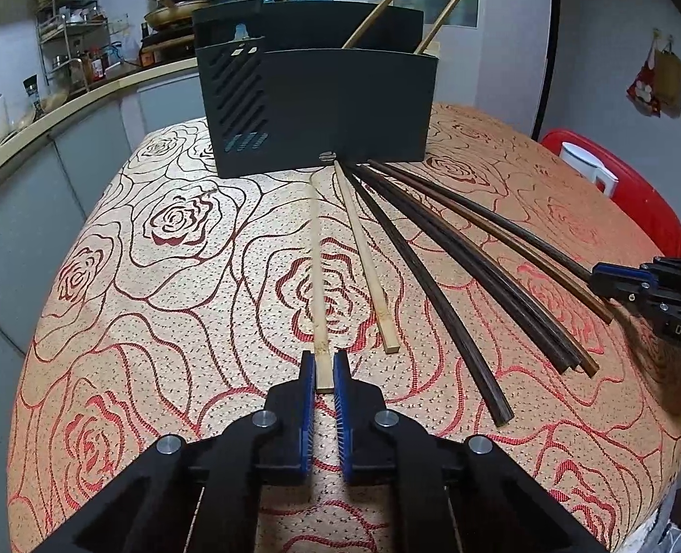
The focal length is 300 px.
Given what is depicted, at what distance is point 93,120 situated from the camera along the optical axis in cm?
59.3

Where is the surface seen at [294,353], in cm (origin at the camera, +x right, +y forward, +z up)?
(-2.1, 13.5, -3.5)

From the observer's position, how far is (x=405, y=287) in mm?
166

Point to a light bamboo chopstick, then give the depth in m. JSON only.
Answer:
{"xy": [317, 266], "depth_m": 0.176}

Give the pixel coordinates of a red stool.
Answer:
(635, 191)

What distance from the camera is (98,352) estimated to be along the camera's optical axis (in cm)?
12.3

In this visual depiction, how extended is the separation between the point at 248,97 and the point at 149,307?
0.180 metres

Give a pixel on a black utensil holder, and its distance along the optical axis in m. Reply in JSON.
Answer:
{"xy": [320, 107], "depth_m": 0.230}

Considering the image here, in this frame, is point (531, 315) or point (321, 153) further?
point (321, 153)

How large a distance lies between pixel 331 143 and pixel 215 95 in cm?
11.2

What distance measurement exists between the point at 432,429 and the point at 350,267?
3.96 inches

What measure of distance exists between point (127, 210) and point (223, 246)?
133mm

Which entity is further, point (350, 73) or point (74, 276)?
point (350, 73)

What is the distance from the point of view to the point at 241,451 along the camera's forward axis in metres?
0.064

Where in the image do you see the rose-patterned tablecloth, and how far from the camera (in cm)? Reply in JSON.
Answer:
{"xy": [172, 266], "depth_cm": 17.3}

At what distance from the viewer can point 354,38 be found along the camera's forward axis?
20.9cm

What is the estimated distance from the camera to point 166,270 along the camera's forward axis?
0.169 metres

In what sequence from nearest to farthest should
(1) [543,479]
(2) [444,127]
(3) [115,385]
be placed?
(1) [543,479]
(3) [115,385]
(2) [444,127]

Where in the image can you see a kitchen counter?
(44, 128)

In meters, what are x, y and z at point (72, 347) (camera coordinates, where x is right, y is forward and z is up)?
(-0.157, 0.122, -0.041)

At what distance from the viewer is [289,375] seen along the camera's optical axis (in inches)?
4.98

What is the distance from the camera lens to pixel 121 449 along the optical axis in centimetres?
9.0

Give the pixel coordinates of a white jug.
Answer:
(586, 164)
